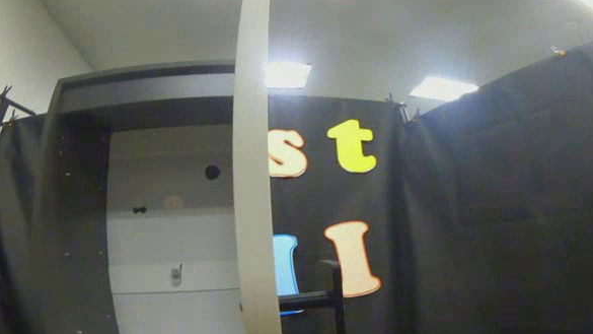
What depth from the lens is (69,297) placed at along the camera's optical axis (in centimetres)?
45.8

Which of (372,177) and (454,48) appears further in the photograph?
(454,48)

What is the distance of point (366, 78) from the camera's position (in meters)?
3.148

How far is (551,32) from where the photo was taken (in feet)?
6.388

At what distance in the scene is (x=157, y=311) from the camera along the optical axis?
640 mm

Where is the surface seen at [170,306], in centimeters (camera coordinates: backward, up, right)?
(-65.0, -33.8, -29.4)

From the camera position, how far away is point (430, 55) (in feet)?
8.935

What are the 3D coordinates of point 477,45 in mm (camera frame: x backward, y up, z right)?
(-2444, 1340, 1493)

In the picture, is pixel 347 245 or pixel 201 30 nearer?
pixel 347 245

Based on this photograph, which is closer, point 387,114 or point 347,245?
point 347,245

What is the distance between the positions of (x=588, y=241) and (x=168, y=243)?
104.3 cm

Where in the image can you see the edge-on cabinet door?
(254,203)

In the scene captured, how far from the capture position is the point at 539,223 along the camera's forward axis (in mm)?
749

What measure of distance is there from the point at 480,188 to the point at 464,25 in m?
2.049

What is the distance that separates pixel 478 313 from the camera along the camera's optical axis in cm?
84.1

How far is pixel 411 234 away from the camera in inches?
45.40

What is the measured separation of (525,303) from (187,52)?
3.034m

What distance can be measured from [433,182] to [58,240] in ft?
3.807
